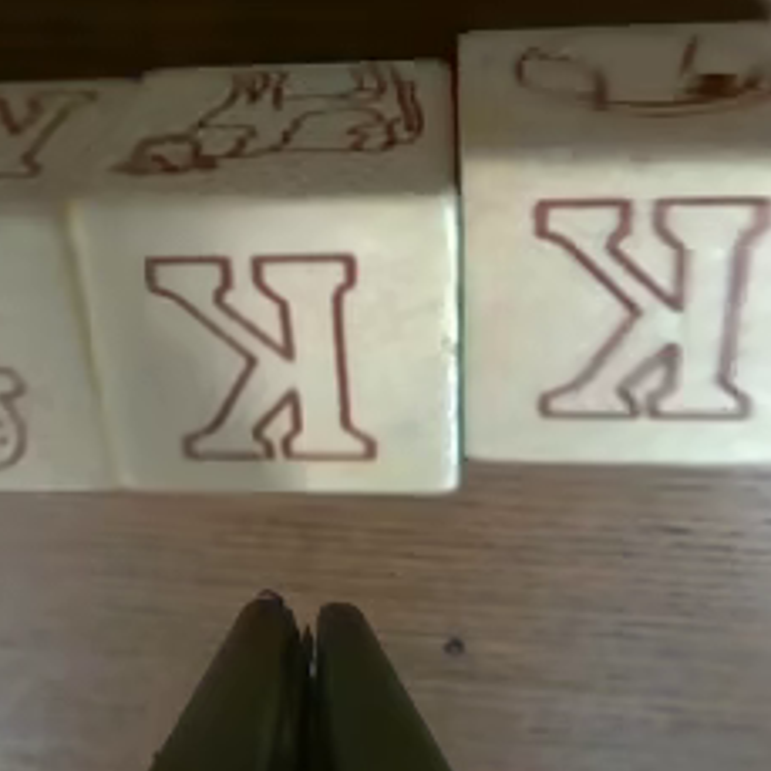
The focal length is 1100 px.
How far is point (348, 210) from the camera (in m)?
0.082
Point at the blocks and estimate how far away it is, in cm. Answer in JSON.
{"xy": [143, 297], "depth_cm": 8.7}
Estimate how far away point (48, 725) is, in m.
0.164
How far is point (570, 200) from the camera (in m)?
0.079
